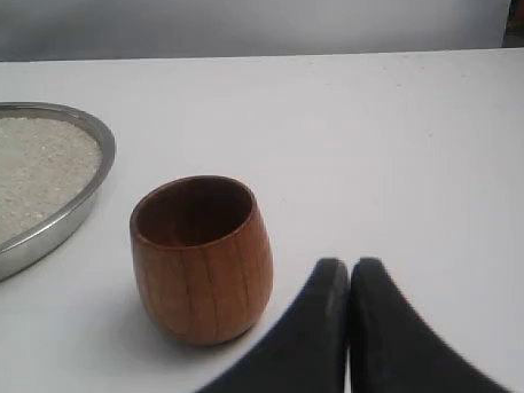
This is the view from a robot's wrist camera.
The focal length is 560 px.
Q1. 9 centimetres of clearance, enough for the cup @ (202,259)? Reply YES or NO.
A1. YES.

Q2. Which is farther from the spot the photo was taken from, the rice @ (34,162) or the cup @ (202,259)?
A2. The rice.

